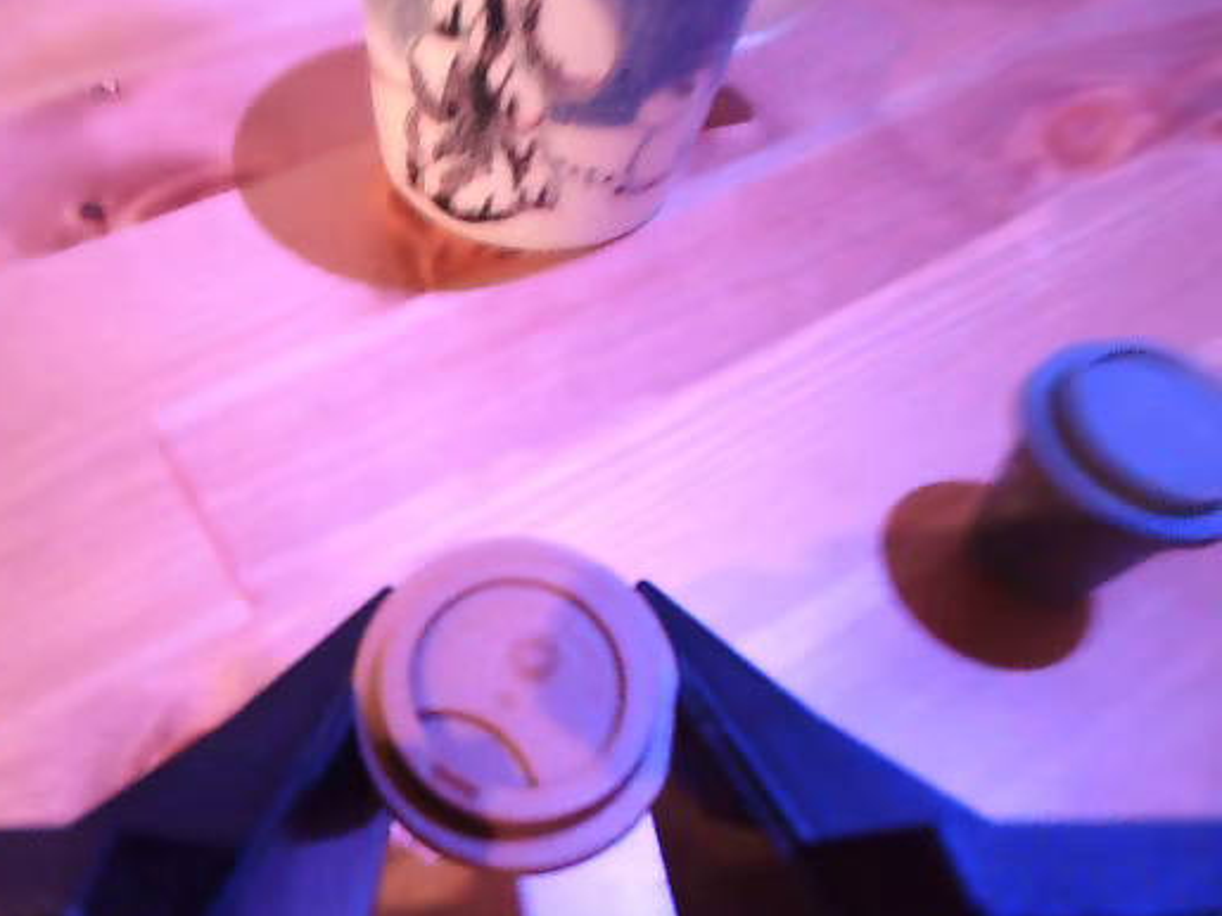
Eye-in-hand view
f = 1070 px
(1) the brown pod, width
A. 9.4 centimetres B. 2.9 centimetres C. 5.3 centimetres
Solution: B. 2.9 centimetres
